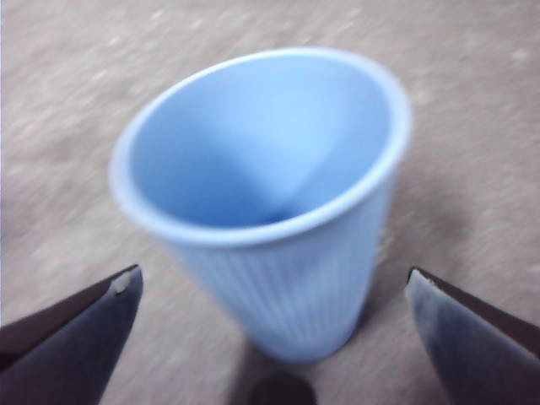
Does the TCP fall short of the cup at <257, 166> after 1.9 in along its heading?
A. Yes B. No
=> B
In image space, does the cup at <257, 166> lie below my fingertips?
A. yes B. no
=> B
